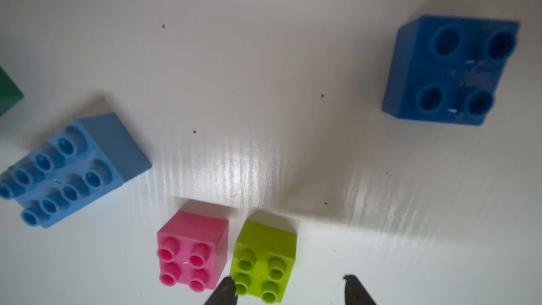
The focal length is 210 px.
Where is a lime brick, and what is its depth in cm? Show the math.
Position in the image: (264, 263)
Edges: (233, 255), (291, 271)
Size in pixels = √((291 − 233)² + (271 − 255)²) = 60 px
True size ≈ 3.2 cm
Distance from the camera = focal length × true size / size in pixels = 210 × 3.2 / 60 = 11.2 cm
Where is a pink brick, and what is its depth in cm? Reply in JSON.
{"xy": [192, 249], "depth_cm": 11.4}
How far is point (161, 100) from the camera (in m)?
0.106
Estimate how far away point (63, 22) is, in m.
0.097
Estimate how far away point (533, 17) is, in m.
0.086
